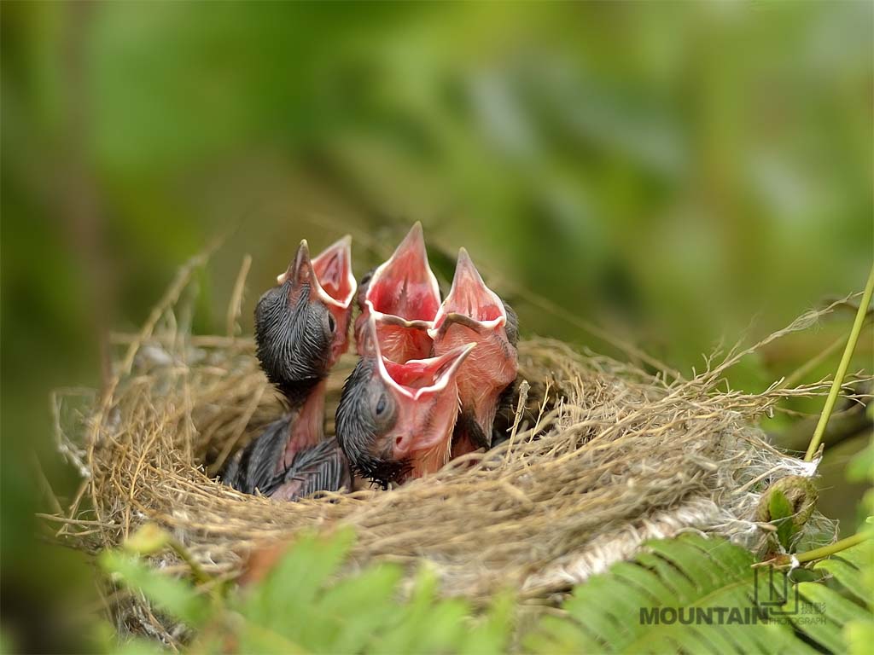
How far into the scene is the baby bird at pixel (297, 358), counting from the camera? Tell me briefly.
Roughly 199 mm from the viewpoint.

